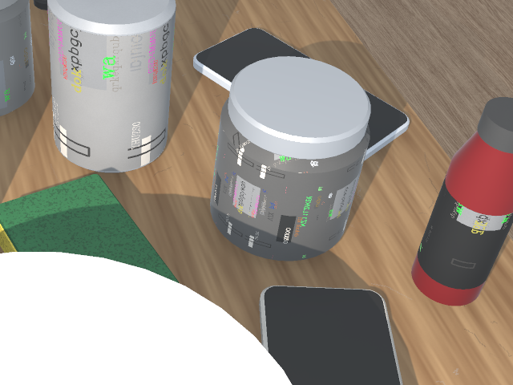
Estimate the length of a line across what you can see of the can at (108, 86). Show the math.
Actual span ≈ 7.2 cm
Edges: (51, 86), (170, 86)
Span in the image = 170 - 51 = 119 px
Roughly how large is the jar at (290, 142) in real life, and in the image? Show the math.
Actual span ≈ 11.8 cm
Edges: (262, 256), (311, 60)
Span in the image = √((311 - 262)² + (256 - 60)²) = 202 px
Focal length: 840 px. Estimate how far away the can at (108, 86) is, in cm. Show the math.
Depth = focal length × actual span / span in the image = 840 × 7.2 / 119 = 50.8 cm
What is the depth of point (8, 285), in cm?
33.3
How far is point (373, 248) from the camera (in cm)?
51.7
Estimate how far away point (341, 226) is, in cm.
49.7
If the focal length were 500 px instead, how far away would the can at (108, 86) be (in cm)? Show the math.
Depth = focal length × actual span / span in the image = 500 × 7.2 / 119 = 30.3 cm
